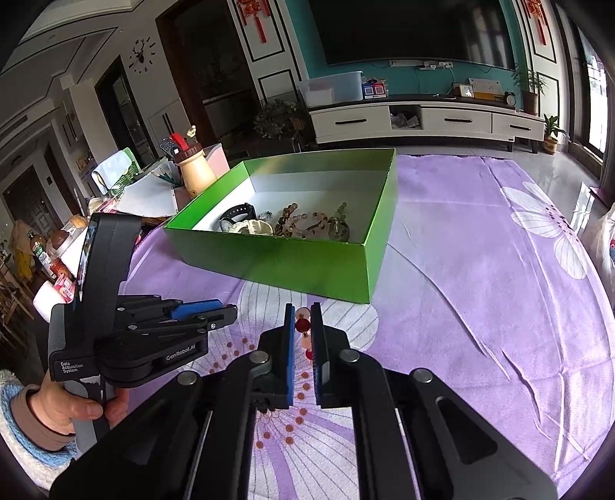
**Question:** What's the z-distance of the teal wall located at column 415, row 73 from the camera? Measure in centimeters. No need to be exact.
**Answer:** 137

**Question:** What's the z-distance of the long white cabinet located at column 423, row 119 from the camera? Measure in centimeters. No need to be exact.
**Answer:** 139

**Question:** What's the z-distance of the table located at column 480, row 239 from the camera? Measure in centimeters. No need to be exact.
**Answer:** 22

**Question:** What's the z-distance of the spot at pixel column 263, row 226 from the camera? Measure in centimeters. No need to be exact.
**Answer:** 32

